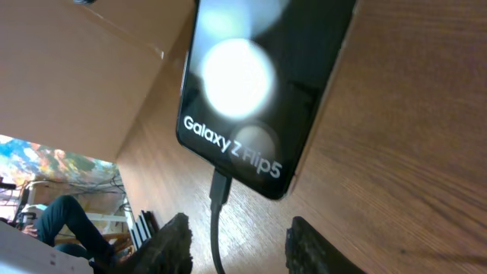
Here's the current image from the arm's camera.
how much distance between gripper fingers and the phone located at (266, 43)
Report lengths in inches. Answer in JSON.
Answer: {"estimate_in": 2.8}
